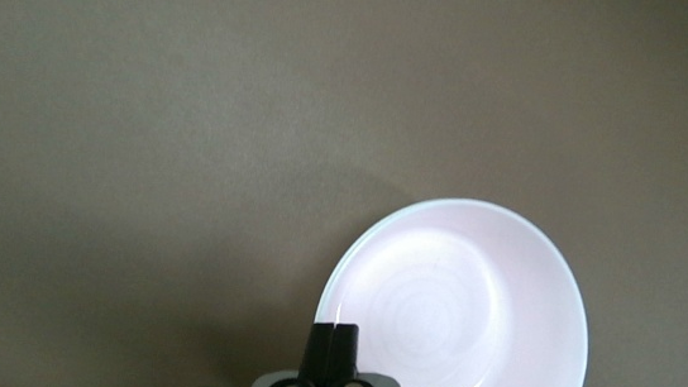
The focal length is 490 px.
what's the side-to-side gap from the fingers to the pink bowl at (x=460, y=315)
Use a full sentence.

Relative to the jaws, the side-to-side position of the pink bowl at (x=460, y=315) is 2.2 inches right.

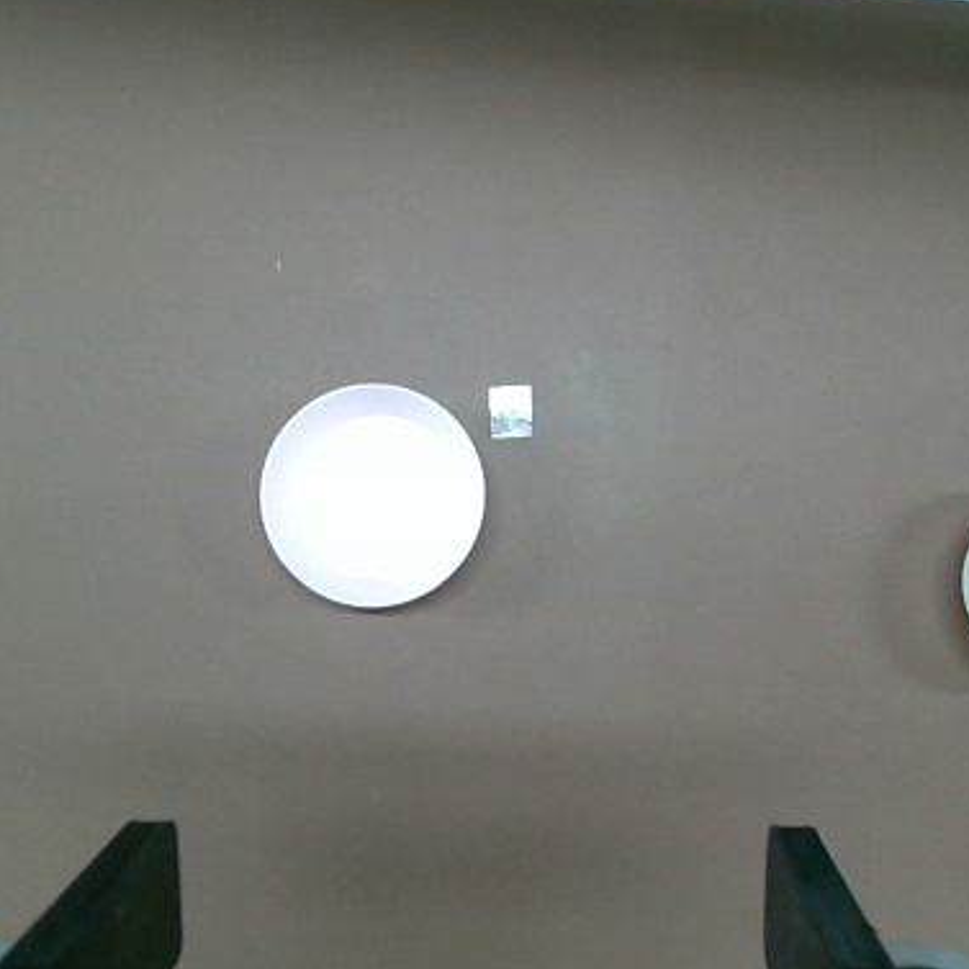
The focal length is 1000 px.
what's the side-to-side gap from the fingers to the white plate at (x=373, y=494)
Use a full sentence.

Relative to the jaws, the side-to-side position of the white plate at (x=373, y=494) is 3.4 inches left.

